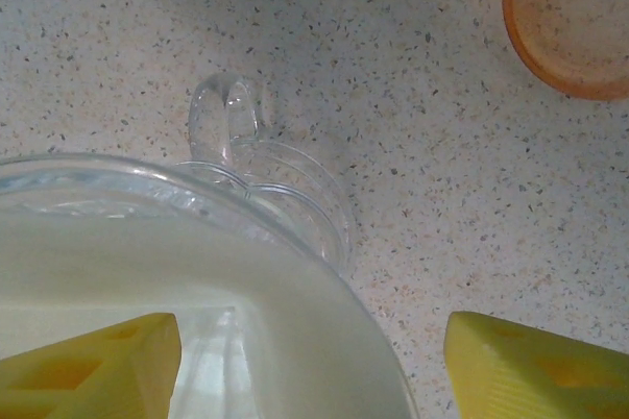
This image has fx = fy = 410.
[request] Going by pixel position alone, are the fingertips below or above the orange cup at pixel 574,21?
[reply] below
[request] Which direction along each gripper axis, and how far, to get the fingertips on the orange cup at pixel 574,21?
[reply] right by 14.1 cm / up by 5.4 cm / forward by 16.3 cm
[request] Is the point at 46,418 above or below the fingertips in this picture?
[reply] below
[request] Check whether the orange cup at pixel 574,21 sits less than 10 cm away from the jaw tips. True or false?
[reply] false
